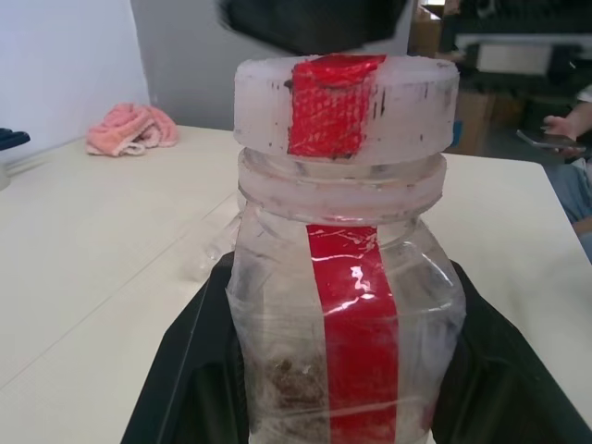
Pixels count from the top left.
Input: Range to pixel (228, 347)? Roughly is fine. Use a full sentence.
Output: The camera is separated from pixel (228, 347) by 6 centimeters.
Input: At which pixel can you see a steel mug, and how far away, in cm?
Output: There isn't a steel mug in this view.
